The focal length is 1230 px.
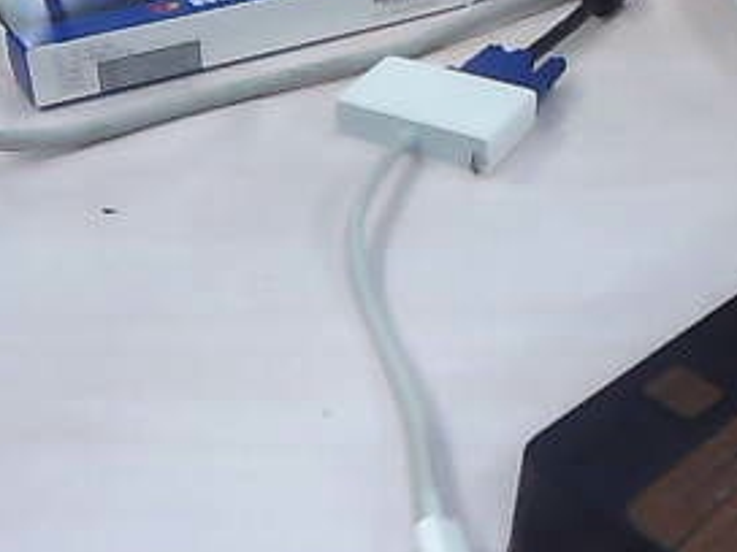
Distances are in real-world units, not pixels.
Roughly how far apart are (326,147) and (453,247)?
7.2 cm

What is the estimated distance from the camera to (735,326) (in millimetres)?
285

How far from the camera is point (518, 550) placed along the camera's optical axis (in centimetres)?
26.2

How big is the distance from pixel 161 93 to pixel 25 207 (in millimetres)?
84

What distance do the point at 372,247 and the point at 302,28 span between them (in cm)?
14.3

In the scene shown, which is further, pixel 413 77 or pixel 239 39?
pixel 239 39

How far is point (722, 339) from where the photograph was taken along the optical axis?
0.28m

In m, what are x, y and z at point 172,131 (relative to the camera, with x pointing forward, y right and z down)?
(0.429, -0.068, -0.050)

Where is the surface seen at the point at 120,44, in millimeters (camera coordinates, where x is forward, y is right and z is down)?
(444, -88, -83)

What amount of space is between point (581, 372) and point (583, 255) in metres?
0.05

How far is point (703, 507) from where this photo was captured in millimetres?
238

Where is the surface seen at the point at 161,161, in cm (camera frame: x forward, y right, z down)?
(41.2, -6.9, -3.8)

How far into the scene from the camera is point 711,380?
0.27 meters

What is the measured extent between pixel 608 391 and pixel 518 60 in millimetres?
204

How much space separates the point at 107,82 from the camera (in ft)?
1.47

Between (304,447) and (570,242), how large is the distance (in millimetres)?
117

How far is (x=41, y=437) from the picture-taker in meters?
0.30

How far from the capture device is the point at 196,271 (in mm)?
360

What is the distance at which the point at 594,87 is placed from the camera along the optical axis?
452mm
